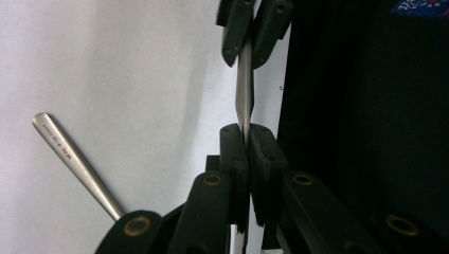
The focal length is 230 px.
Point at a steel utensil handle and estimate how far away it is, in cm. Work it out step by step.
Pixel: (50, 130)
Edges: (72, 171), (86, 159)
Apparent size = sqrt((86 - 72)^2 + (171 - 159)^2) = 18 px
True size ≈ 1.2 cm
Depth = focal length * true size / apparent size = 230 * 1.2 / 18 = 15.3 cm
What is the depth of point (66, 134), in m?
0.160
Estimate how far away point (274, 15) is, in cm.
10.0
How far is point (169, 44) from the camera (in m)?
0.166
